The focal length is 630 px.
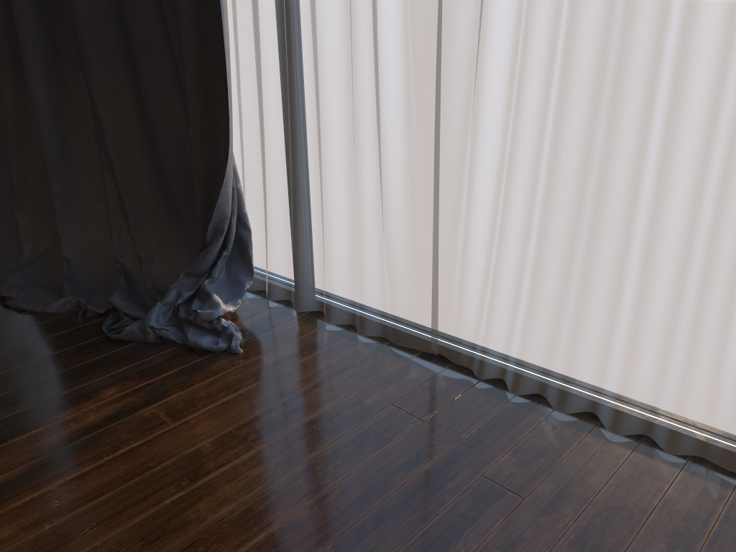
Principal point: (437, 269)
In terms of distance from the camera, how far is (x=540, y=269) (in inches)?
69.6

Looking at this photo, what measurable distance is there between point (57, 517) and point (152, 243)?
129 cm

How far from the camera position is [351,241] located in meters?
2.22

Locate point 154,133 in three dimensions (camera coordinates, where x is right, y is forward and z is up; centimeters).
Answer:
(-106, 236, 51)

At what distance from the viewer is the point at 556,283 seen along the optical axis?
1796 millimetres

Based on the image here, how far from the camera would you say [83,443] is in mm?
1720

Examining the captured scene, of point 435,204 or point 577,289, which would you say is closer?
point 577,289

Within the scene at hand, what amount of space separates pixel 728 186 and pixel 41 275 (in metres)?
2.57

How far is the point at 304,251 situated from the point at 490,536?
126 cm

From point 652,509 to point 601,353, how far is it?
0.44 m

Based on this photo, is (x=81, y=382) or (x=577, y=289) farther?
(x=81, y=382)

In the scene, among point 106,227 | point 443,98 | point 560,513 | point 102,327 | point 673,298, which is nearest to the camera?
point 560,513

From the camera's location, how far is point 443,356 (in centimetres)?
219

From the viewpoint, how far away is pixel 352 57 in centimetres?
191

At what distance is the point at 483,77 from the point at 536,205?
1.23ft

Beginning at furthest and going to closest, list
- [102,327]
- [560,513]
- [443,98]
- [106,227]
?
1. [106,227]
2. [102,327]
3. [443,98]
4. [560,513]

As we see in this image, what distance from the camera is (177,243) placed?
2523 millimetres

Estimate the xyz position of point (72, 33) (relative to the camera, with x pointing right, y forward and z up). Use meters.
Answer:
(-1.42, 2.47, 0.92)

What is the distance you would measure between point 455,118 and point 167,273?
1.41 meters

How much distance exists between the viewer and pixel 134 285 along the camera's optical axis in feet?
8.24

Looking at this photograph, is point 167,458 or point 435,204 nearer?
point 167,458

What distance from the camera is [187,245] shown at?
2.51m

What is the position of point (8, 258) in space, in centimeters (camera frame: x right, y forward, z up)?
(-183, 269, 5)
